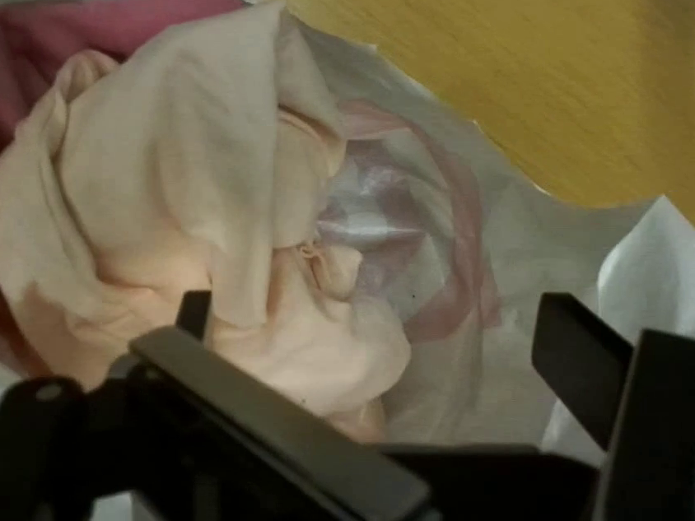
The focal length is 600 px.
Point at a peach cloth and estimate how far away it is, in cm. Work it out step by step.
Location: (166, 168)
Edge pixels: (11, 311), (315, 220)
Size in pixels = √((315 − 11)² + (311 − 220)²) = 317 px
Real size ≈ 12.5 cm
Depth = focal length × real size / size in pixels = 600 × 12.5 / 317 = 23.7 cm
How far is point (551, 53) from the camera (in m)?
0.373
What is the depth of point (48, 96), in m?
0.230
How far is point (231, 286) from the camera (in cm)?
22.5
